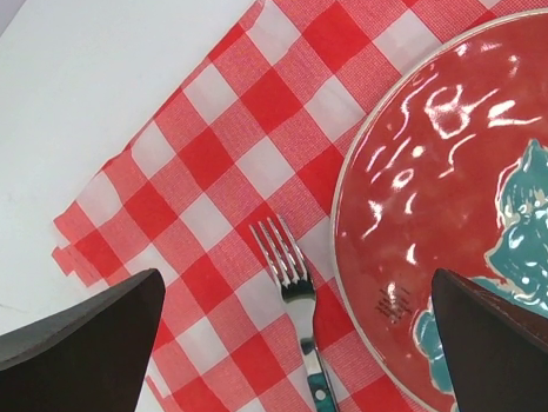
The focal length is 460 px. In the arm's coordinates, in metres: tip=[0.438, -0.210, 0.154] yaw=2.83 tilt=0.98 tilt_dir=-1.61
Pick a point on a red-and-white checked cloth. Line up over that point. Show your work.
Red-and-white checked cloth: pixel (246, 144)
Where the gripper would land: (376, 265)
Offset right in the image ≈ -0.086 m
Offset up in the image ≈ 0.076 m
Image right, in the arm's axes = (cos(yaw), sin(yaw)) = (cos(2.83), sin(2.83)) = (-0.952, 0.307)
Image up, in the arm's axes = (-sin(yaw), cos(yaw)) = (-0.307, -0.952)
Move = offset right × image right + offset up × image up = -0.086 × (-0.952, 0.307) + 0.076 × (-0.307, -0.952) = (0.059, -0.099) m
Target = tip + move = (0.438, -0.210) + (0.059, -0.099) = (0.497, -0.309) m
Length of the move = √(0.059² + (-0.099)²) = 0.115 m
Lined up already (within 0.02 m)? 0.115 ≥ 0.02, so no
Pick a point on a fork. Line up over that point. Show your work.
Fork: pixel (288, 270)
Where the gripper would land: (376, 265)
Offset right in the image ≈ -0.059 m
Offset up in the image ≈ -0.004 m
Image right, in the arm's axes = (cos(yaw), sin(yaw)) = (cos(2.83), sin(2.83)) = (-0.952, 0.307)
Image up, in the arm's axes = (-sin(yaw), cos(yaw)) = (-0.307, -0.952)
Move = offset right × image right + offset up × image up = -0.059 × (-0.952, 0.307) + (-0.004) × (-0.307, -0.952) = (0.057, -0.014) m
Target = tip + move = (0.438, -0.210) + (0.057, -0.014) = (0.495, -0.224) m
Length of the move = √(0.057² + (-0.014)²) = 0.059 m
Lined up already (within 0.02 m)? 0.059 ≥ 0.02, so no
